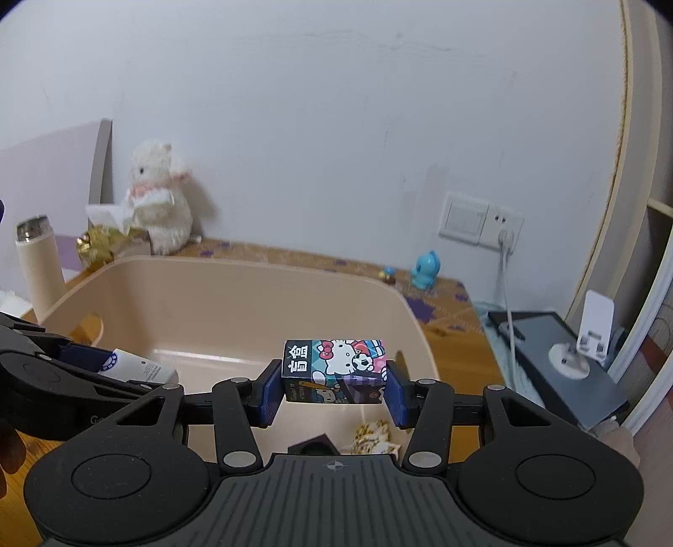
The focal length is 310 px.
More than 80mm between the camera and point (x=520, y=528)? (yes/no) no
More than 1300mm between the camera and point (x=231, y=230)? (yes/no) no
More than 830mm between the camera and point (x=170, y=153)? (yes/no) no
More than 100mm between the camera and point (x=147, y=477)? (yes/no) no
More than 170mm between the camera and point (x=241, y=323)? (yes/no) yes
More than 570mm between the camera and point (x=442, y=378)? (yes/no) no
